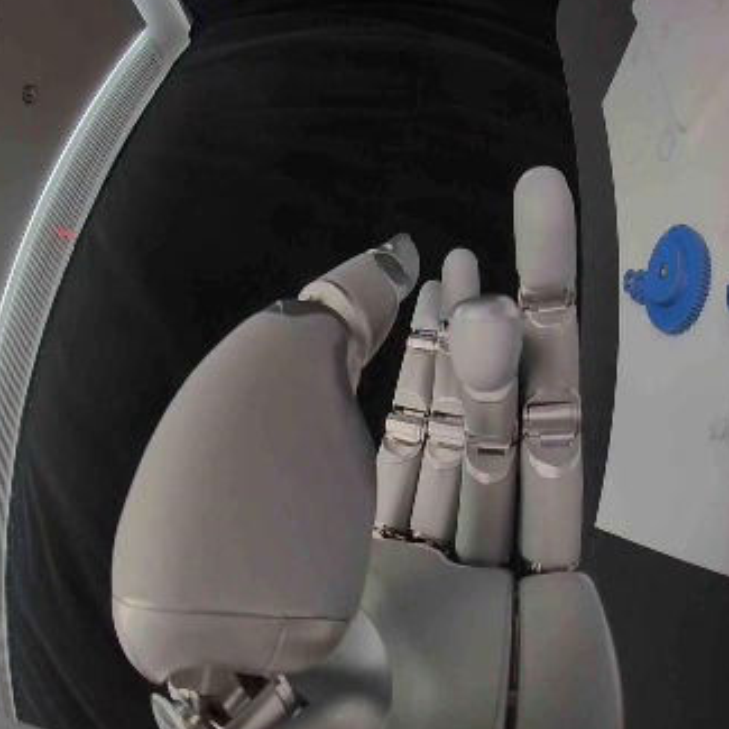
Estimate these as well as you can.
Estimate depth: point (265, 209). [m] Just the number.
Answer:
0.711
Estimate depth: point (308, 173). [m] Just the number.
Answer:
0.715
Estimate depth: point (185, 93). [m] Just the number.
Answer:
0.950
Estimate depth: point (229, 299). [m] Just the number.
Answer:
0.669
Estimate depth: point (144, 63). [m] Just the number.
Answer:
0.932
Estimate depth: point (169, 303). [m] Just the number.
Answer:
0.703
